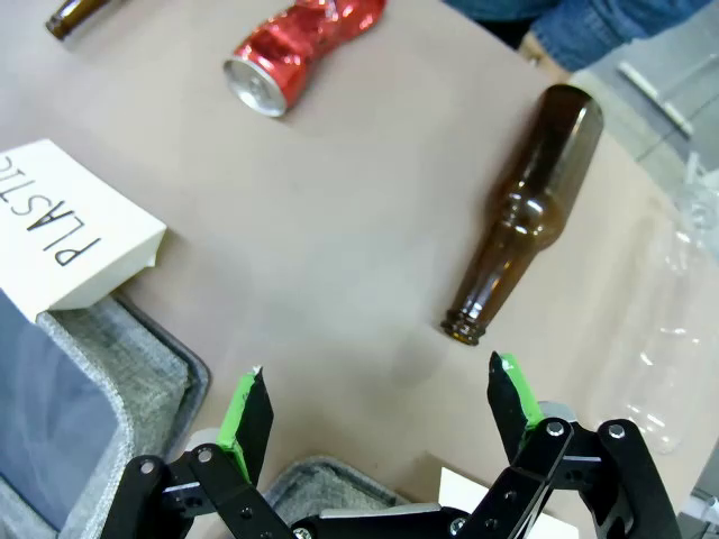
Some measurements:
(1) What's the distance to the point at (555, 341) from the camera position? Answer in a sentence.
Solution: In camera coordinates, the point at (555, 341) has a depth of 22 centimeters.
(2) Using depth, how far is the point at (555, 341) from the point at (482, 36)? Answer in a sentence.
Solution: A straight line from the point at (555, 341) to the point at (482, 36) would be 20 centimeters long.
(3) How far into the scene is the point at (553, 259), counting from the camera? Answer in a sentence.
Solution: The point at (553, 259) is at a depth of 22 centimeters.
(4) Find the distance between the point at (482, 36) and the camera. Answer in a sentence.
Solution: From where the picture was taken, the point at (482, 36) is about 23 centimeters away.
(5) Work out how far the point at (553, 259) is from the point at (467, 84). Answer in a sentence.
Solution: The actual distance between the point at (553, 259) and the point at (467, 84) is close to 12 centimeters.
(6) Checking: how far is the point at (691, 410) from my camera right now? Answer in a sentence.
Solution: The point at (691, 410) lies at roughly 21 centimeters from the camera.
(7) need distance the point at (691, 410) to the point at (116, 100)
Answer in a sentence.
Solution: A straight line from the point at (691, 410) to the point at (116, 100) would be 46 centimeters long.
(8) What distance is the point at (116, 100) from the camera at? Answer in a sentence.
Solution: In camera coordinates, the point at (116, 100) has a depth of 23 centimeters.
